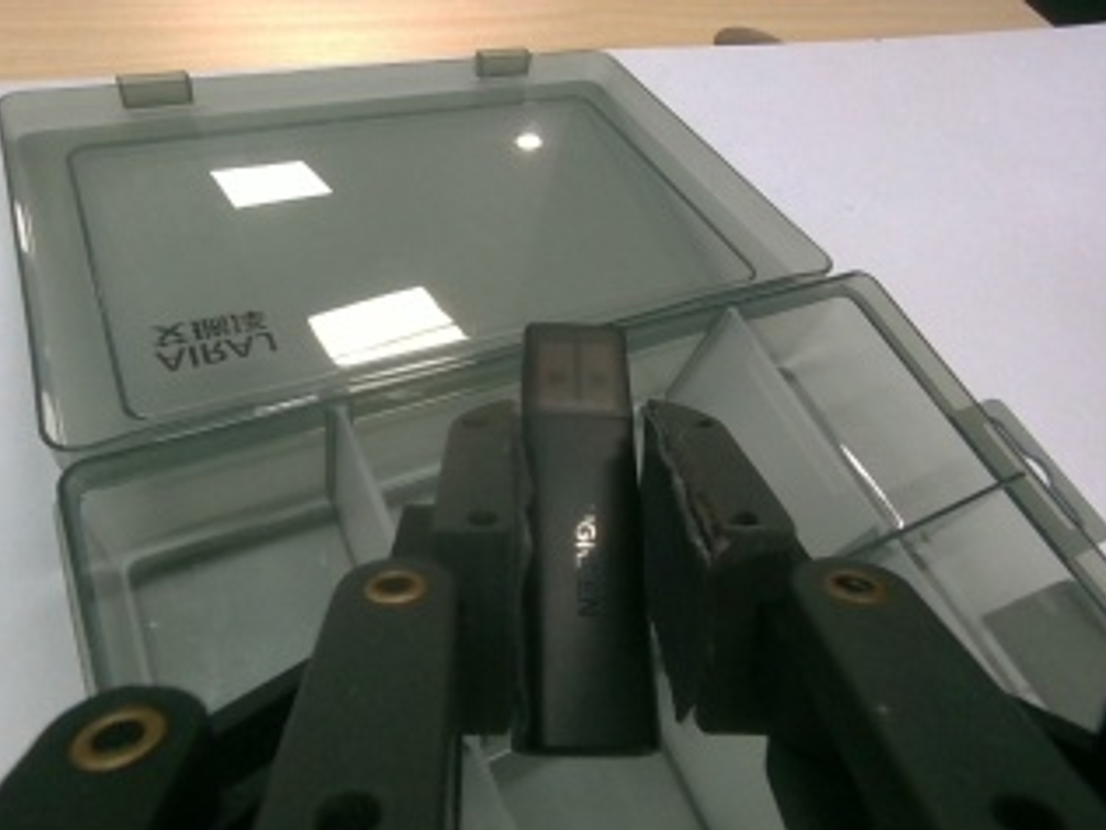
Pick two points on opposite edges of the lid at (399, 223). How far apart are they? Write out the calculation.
True size ≈ 22.2 cm
Opposite edges: (25, 277), (735, 175)
Size in the image = √((735 - 25)² + (277 - 175)²) = 717 px
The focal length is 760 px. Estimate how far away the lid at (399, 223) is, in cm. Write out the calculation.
Distance from the camera = focal length · true size / size in the image = 760 · 22.2 / 717 = 23.5 cm
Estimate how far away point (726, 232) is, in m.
0.251
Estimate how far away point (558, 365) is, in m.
0.116
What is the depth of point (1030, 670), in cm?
18.6
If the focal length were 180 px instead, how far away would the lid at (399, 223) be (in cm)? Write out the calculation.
Distance from the camera = focal length · true size / size in the image = 180 · 22.2 / 717 = 5.6 cm
